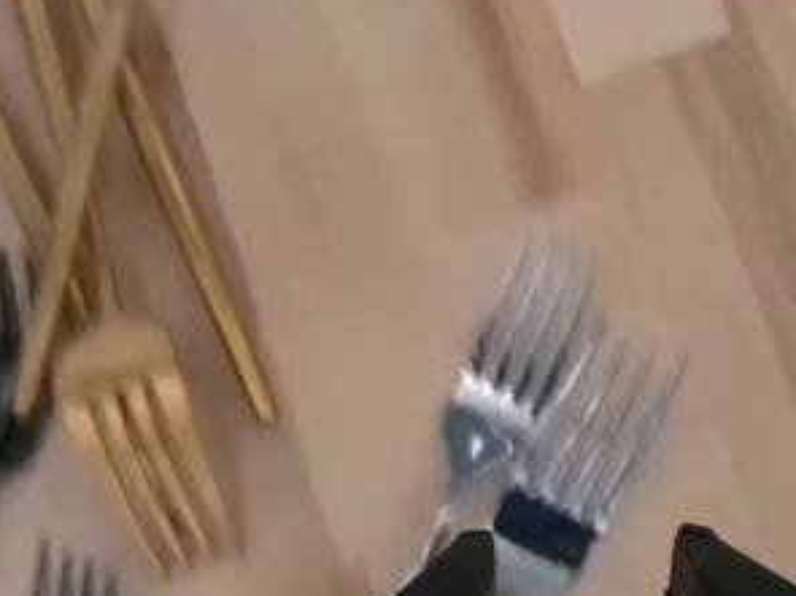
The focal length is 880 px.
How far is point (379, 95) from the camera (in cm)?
21.6
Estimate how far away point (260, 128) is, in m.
0.215
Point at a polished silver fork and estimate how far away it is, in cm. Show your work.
Position in the image: (524, 365)
Edges: (456, 385), (533, 430)
Span in pixels = √((533 - 456)² + (430 - 385)²) = 89 px
Actual span ≈ 2.1 cm
Depth = focal length · actual span / span in pixels = 880 · 2.1 / 89 = 20.8 cm
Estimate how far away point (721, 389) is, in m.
0.207
